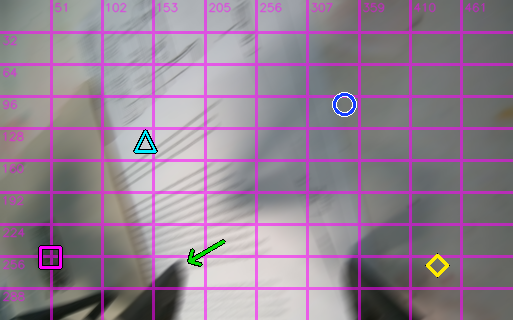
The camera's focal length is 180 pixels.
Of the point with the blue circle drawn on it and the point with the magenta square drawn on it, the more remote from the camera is the point with the magenta square drawn on it.
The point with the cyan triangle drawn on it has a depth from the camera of 15.6cm.
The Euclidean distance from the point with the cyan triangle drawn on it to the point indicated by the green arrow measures 10.3cm.
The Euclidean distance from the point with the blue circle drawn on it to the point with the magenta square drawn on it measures 44.8cm.
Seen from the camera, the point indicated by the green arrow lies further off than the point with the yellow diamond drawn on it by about 7.0cm.
